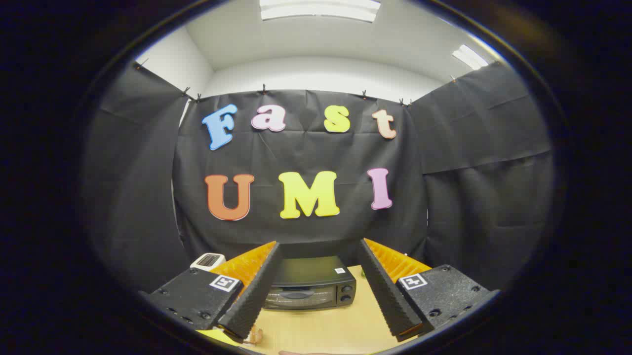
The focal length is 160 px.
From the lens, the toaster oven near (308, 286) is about 15.4 inches away.
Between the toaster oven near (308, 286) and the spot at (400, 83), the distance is 84.5 inches.
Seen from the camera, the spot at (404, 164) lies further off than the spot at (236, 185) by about 10.4 inches.
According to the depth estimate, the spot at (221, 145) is 34.0 inches from the camera.
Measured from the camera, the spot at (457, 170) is 31.4 inches away.
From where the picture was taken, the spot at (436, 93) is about 35.6 inches away.
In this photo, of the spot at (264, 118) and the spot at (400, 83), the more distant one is the spot at (400, 83).
